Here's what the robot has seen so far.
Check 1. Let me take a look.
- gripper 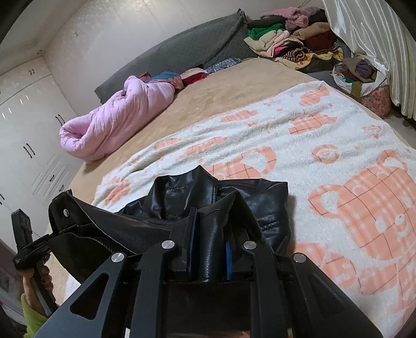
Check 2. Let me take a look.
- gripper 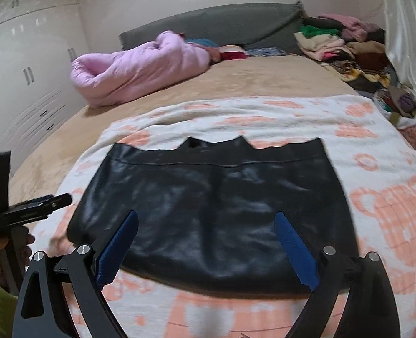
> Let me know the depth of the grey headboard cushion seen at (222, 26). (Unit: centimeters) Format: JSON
{"value_cm": 145.8}
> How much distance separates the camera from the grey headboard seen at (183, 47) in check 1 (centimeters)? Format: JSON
{"value_cm": 150.5}
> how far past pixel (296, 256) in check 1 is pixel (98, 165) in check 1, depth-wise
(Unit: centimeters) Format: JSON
{"value_cm": 88.1}
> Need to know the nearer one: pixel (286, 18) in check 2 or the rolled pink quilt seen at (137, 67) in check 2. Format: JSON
{"value": "rolled pink quilt seen at (137, 67) in check 2"}
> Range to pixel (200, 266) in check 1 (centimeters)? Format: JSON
{"value_cm": 7.1}
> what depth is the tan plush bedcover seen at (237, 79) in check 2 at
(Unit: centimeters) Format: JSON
{"value_cm": 85.6}
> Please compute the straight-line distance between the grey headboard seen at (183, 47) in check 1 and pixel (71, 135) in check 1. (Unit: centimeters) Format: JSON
{"value_cm": 148.9}
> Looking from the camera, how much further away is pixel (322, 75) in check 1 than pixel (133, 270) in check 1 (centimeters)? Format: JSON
{"value_cm": 94.0}
